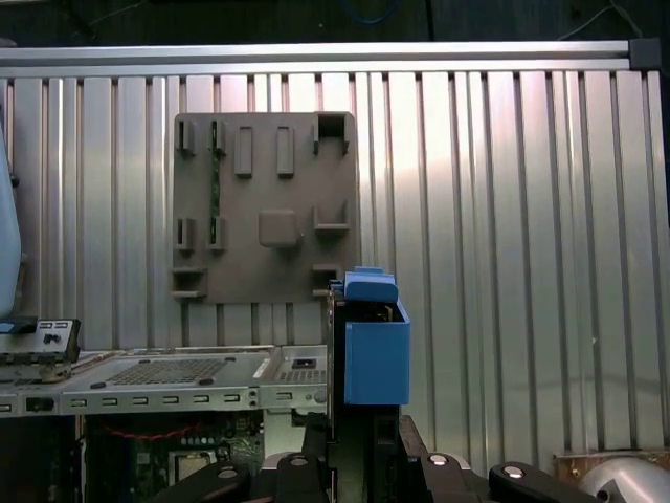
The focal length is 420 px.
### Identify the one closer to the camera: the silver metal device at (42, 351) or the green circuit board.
the silver metal device

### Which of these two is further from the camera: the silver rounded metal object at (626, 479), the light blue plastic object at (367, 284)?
the silver rounded metal object

